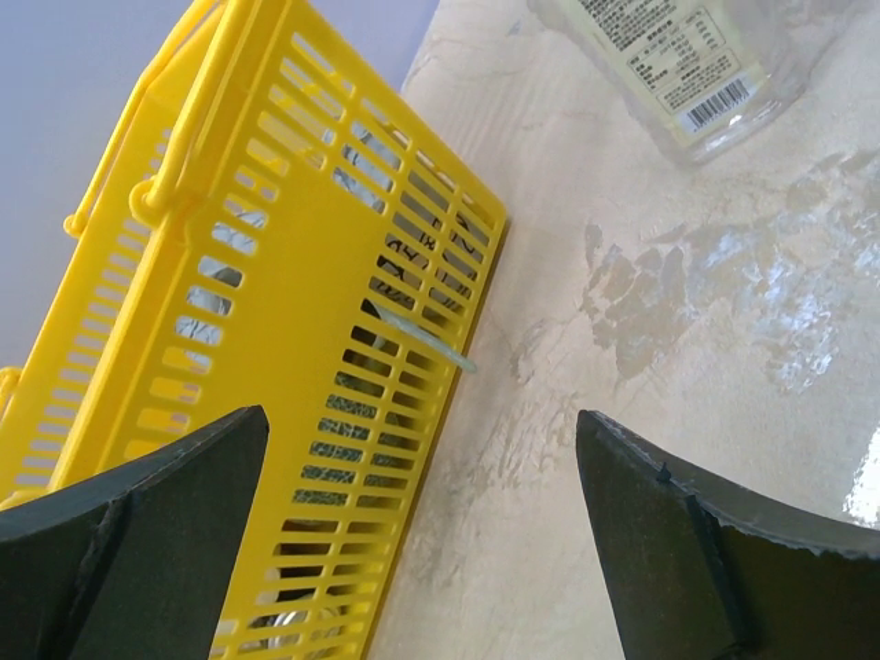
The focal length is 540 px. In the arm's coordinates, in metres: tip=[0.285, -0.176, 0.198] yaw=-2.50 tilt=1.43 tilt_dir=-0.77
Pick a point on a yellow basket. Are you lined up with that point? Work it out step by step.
Yellow basket: pixel (304, 233)
Spot straight below the gripper: (704, 513)
Error right in the image ≈ -0.115 m
Error up in the image ≈ 0.145 m
Image right, in the arm's axes = (cos(yaw), sin(yaw)) = (cos(-2.50), sin(-2.50)) = (-0.801, -0.598)
Image up, in the arm's axes = (-sin(yaw), cos(yaw)) = (0.598, -0.801)
Move = error right × image right + error up × image up = -0.115 × (-0.801, -0.598) + 0.145 × (0.598, -0.801) = (0.179, -0.047) m
New position = tip + move = (0.285, -0.176) + (0.179, -0.047) = (0.464, -0.223) m
Length of the move = √(0.179² + (-0.047)²) = 0.185 m
Lined up (within 0.02 m)? 0.185 ≥ 0.02, so no
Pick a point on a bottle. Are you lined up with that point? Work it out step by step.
Bottle: pixel (707, 72)
Spot straight below the gripper: (704, 513)
Error right in the image ≈ 0.078 m
Error up in the image ≈ 0.191 m
Image right, in the arm's axes = (cos(yaw), sin(yaw)) = (cos(-2.50), sin(-2.50)) = (-0.801, -0.598)
Image up, in the arm's axes = (-sin(yaw), cos(yaw)) = (0.598, -0.801)
Move = error right × image right + error up × image up = 0.078 × (-0.801, -0.598) + 0.191 × (0.598, -0.801) = (0.052, -0.200) m
New position = tip + move = (0.285, -0.176) + (0.052, -0.200) = (0.337, -0.376) m
Length of the move = √(0.052² + (-0.200)²) = 0.207 m
Lined up (within 0.02 m)? 0.207 ≥ 0.02, so no
